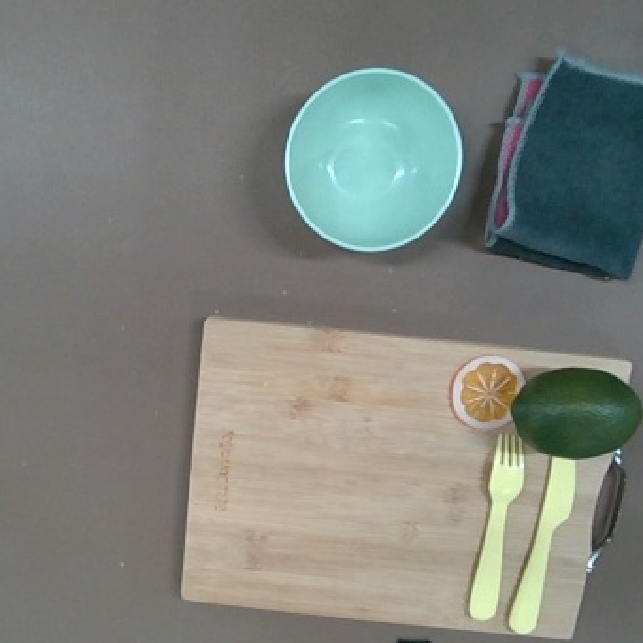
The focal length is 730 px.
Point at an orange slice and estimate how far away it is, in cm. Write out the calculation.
Pixel: (487, 383)
Endpoints: (472, 425), (498, 356)
Size in the image = sqrt((498 - 472)**2 + (425 - 356)**2) = 74 px
Actual size ~ 5.6 cm
Distance = focal length * actual size / size in the image = 730 * 5.6 / 74 = 55.2 cm
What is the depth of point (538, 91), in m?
0.518
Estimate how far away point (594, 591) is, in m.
0.605
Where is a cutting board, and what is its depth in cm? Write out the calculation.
Pixel: (340, 502)
Endpoints: (390, 621), (418, 337)
Size in the image = sqrt((418 - 390)**2 + (621 - 337)**2) = 285 px
Actual size ~ 23.7 cm
Distance = focal length * actual size / size in the image = 730 * 23.7 / 285 = 60.7 cm
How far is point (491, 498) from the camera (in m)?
0.576
